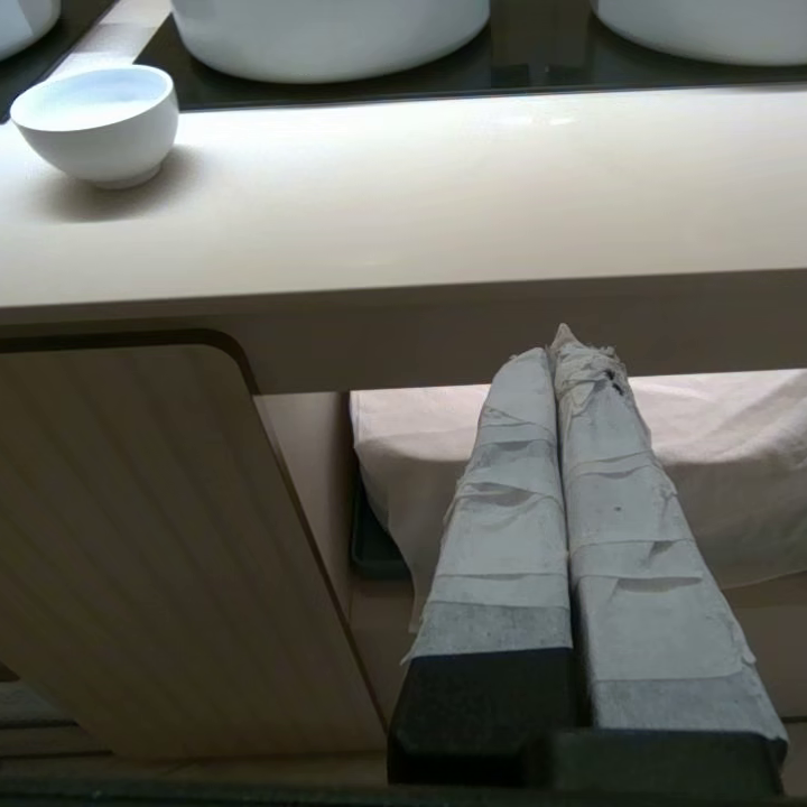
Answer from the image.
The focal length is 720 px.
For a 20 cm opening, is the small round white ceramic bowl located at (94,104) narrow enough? yep
